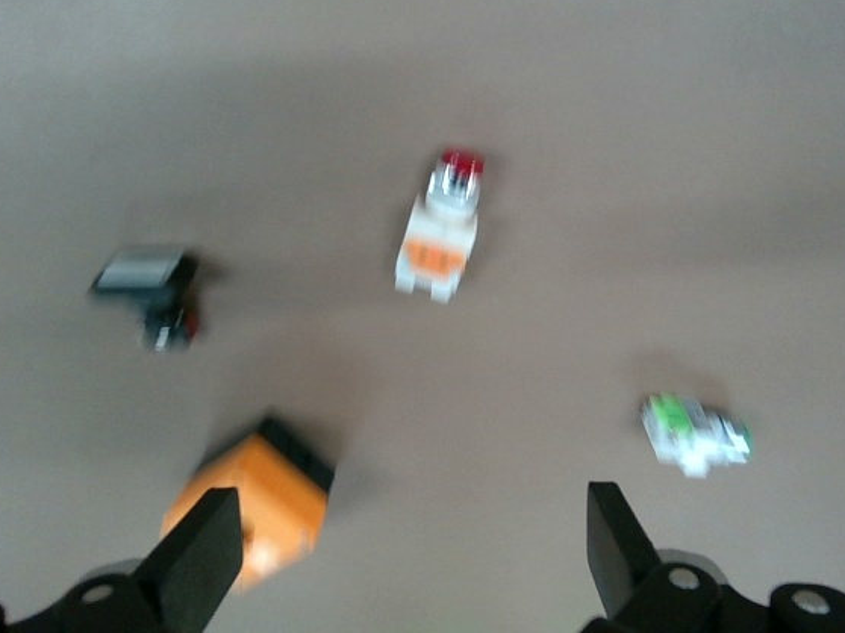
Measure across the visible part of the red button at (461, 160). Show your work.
Actual size ≈ 2.3 cm
Edges: (442, 153), (482, 169)
Apparent size = sqrt((482 - 442)^2 + (169 - 153)^2) = 43 px
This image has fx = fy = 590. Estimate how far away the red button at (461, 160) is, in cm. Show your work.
Distance = focal length * actual size / apparent size = 590 * 2.3 / 43 = 31.6 cm
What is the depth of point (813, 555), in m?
0.453
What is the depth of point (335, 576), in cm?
48.4
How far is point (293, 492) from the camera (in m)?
0.383
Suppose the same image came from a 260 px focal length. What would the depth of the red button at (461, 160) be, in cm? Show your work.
Distance = focal length * actual size / apparent size = 260 * 2.3 / 43 = 13.9 cm
